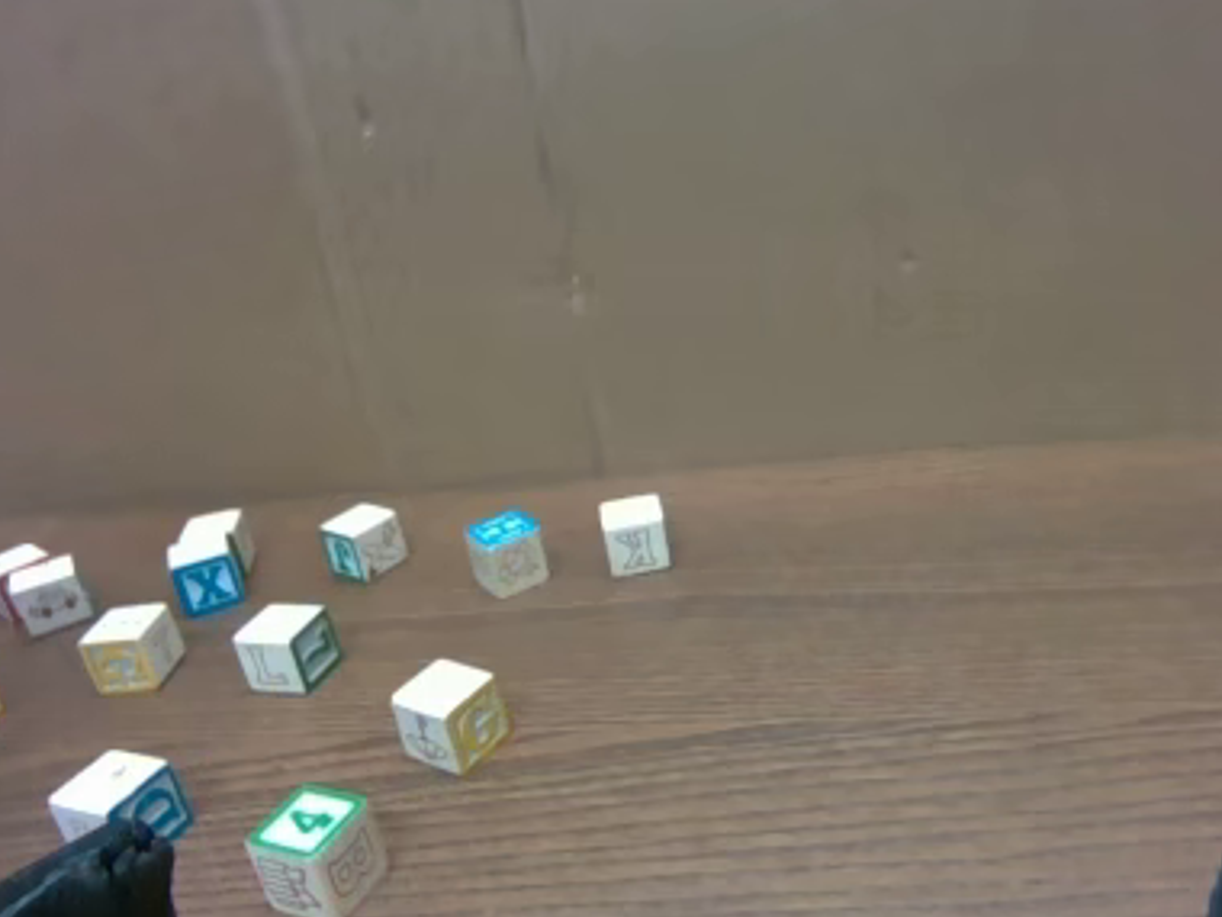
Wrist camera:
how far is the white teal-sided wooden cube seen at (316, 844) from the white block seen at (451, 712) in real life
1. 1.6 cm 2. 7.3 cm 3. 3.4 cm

2. 7.3 cm

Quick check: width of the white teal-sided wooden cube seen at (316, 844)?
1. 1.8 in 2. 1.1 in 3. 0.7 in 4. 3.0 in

1. 1.8 in

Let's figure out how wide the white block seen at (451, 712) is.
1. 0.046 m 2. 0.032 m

1. 0.046 m

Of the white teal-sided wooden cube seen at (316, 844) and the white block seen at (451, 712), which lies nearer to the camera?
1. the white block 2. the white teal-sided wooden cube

2. the white teal-sided wooden cube

